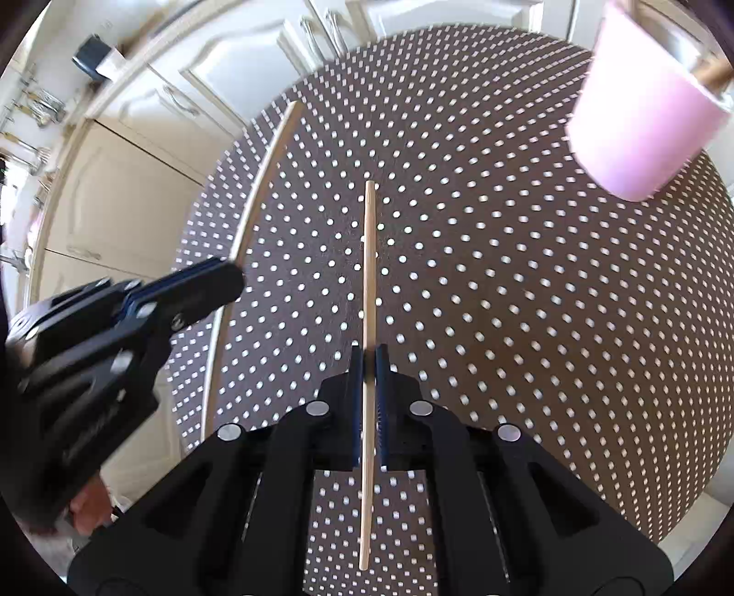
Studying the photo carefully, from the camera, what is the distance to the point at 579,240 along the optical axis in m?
0.131

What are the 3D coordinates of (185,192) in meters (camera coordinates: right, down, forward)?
(-0.759, -0.374, 0.945)

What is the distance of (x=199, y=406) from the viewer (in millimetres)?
186

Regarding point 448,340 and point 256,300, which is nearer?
point 448,340

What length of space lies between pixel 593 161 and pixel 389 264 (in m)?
0.145

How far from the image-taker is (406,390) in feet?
0.284

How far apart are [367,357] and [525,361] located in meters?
0.087

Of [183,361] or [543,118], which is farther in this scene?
[183,361]

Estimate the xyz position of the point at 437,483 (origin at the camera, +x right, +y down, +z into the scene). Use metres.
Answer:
(0.015, 0.043, 0.048)

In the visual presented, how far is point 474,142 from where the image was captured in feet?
0.520

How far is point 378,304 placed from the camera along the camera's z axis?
16.0 centimetres

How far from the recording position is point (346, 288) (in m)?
0.165

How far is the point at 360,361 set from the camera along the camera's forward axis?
0.104 m

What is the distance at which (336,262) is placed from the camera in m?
0.170

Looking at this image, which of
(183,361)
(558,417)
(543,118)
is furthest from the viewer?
(183,361)

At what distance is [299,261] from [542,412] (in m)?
0.173
